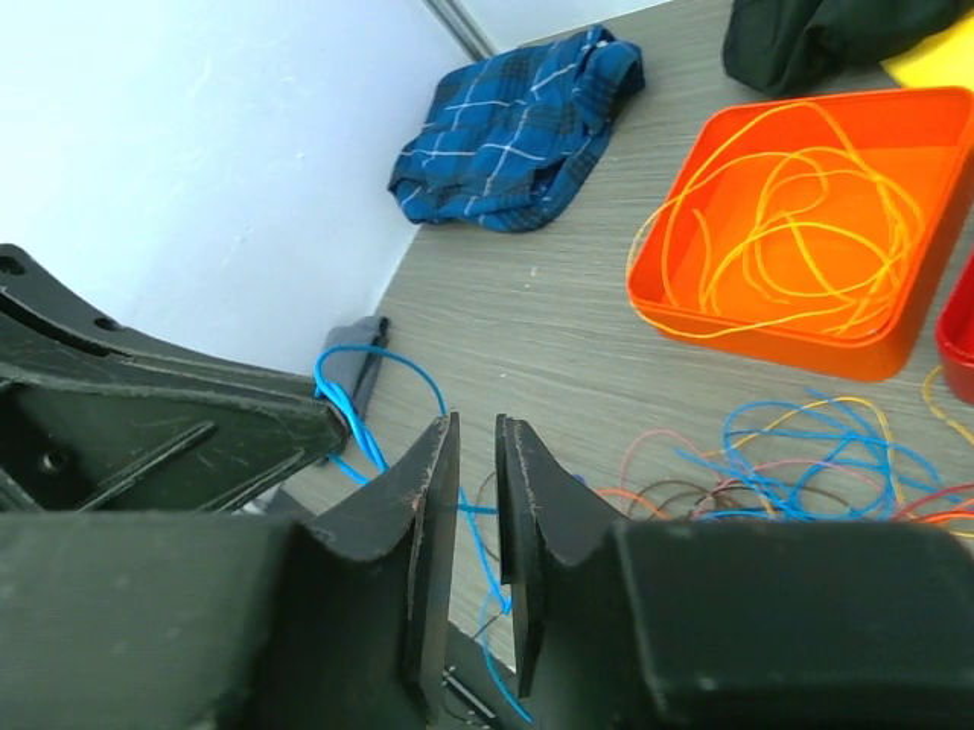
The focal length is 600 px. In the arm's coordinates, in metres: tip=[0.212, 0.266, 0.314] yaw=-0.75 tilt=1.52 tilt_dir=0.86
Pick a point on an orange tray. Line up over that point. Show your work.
Orange tray: at (910, 136)
Where the gripper would land: (810, 635)
Offset right in the image: about 0.164 m
Offset up in the image: about 0.299 m
Image right, in the arm's axes = (cos(yaw), sin(yaw)) = (cos(-0.75), sin(-0.75)) = (0.732, -0.682)
Image up, in the arm's axes = (-sin(yaw), cos(yaw)) = (0.682, 0.732)
Move = offset right * image right + offset up * image up = 0.164 * (0.732, -0.682) + 0.299 * (0.682, 0.732) = (0.324, 0.107) m
Target = tip + move = (0.212, 0.266) + (0.324, 0.107) = (0.536, 0.373) m
Distance to move = sqrt(0.324^2 + 0.107^2) = 0.341 m
Lined up already (within 0.02 m)? 0.341 >= 0.02, so no
